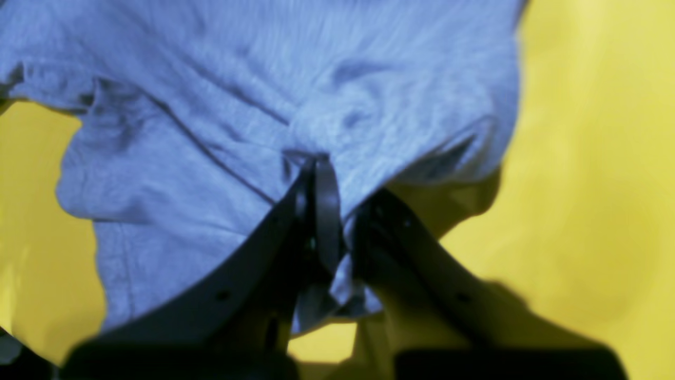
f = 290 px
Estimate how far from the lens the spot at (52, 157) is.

18 cm.

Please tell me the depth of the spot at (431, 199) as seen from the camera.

13 cm.

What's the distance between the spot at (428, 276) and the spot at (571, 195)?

12 cm.

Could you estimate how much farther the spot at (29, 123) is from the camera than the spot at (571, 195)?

5 cm.

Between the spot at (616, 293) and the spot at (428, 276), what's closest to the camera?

The spot at (428, 276).

